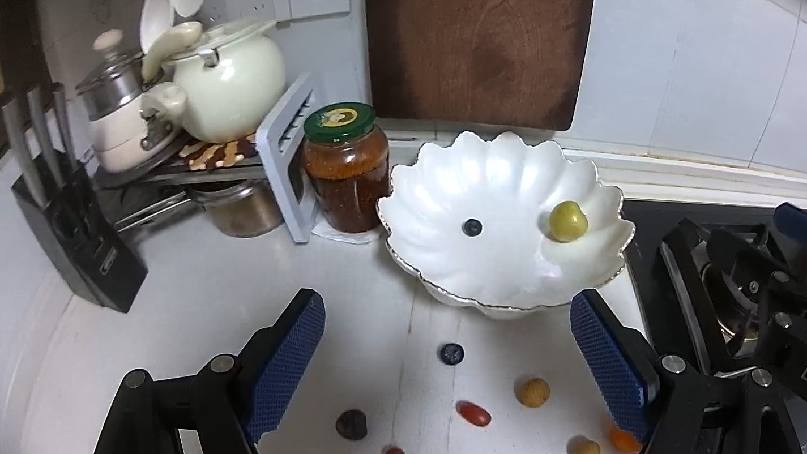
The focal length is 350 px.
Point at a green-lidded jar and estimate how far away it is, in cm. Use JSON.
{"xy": [347, 165], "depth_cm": 35.8}
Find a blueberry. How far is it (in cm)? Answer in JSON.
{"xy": [473, 227], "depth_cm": 41.5}
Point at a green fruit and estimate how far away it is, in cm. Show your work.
Pixel: (569, 221)
Edge pixels: (546, 221), (588, 221)
Apparent span = 588 - 546 = 42 px
Physical span ≈ 5.0 cm
Distance from the camera = focal length × physical span / apparent span = 350 × 5.0 / 42 = 41.7 cm
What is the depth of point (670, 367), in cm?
6.5
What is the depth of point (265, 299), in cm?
35.0
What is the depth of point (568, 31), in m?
0.36
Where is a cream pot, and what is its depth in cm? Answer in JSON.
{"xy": [225, 86], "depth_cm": 30.9}
